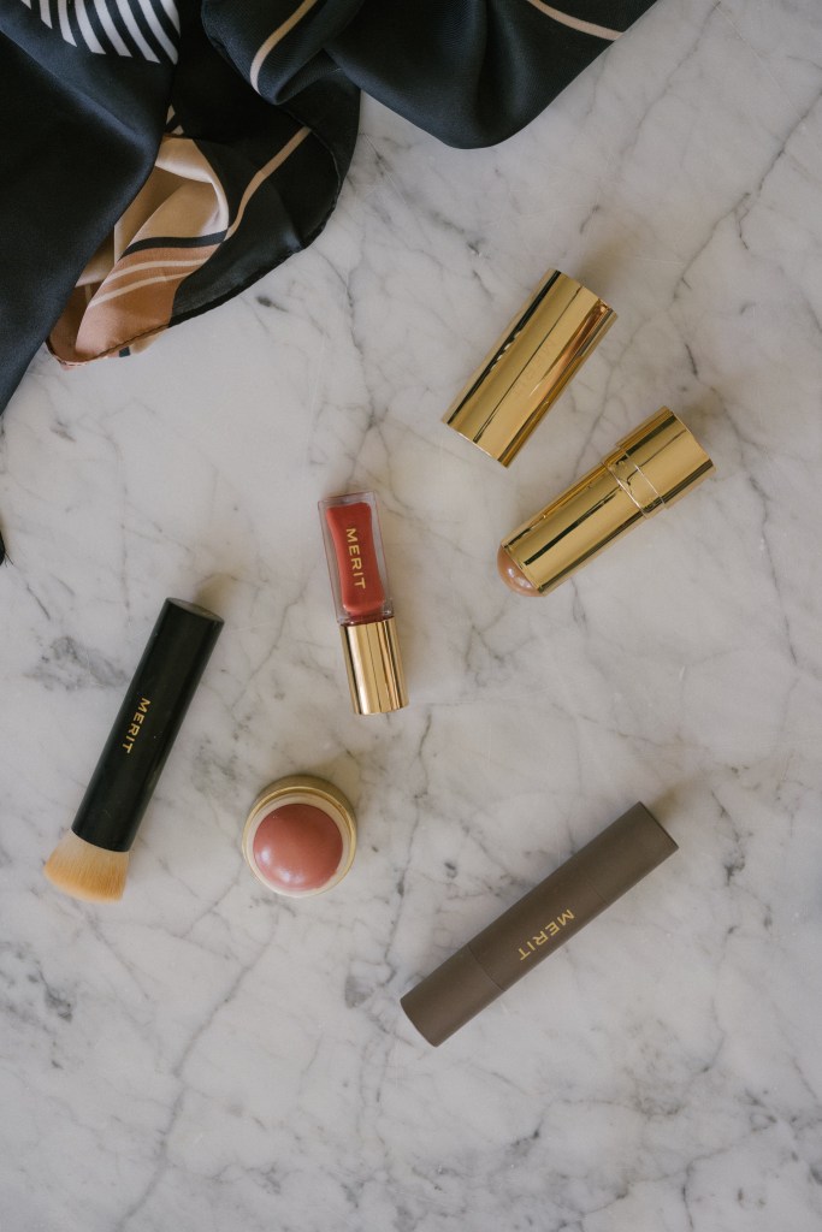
Determine whether the pink cream blush is located at a distance greater than 190 mm from the camera. Answer yes or no.
Answer: Yes.
Tell me the distance from the viewpoint to the cream blush pot.
Answer: Approximately 363 mm.
Quick sanity check: the makeup brush more than 500 mm out from the camera? Answer yes or no.
Answer: No.
I need to know: is the surface at (756, 118) over 500 mm from the camera? Answer yes or no.
Answer: No.
Could you estimate how far the red lip gloss bottle is from the camera?
Answer: Approximately 362 mm.
Could you estimate how far the surface at (42, 722) is from the camera?
Answer: Approximately 384 mm.
